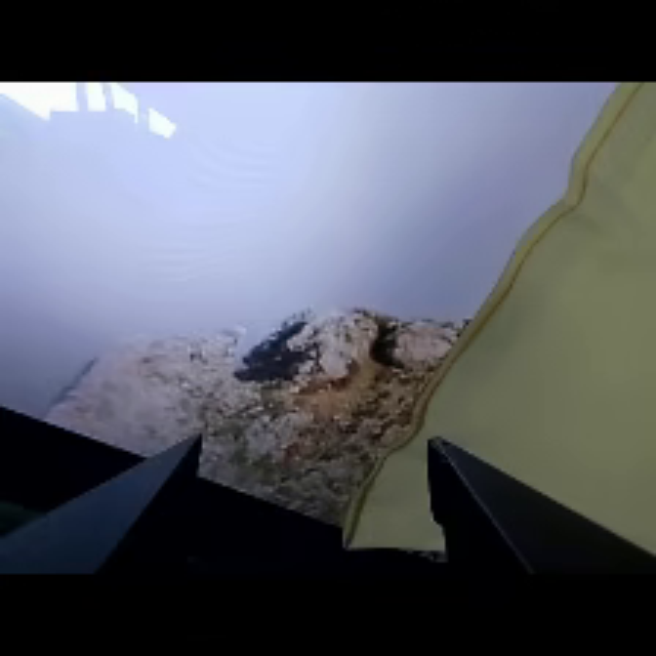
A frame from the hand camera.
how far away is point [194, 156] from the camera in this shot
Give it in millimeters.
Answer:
Approximately 245 millimeters.
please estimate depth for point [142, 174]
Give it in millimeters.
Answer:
About 242 millimeters from the camera.
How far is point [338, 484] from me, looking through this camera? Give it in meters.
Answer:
0.311 meters.
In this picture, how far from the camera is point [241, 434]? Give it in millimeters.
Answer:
287 millimeters or so.
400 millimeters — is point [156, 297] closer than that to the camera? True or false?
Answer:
True
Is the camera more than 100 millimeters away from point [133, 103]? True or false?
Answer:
True
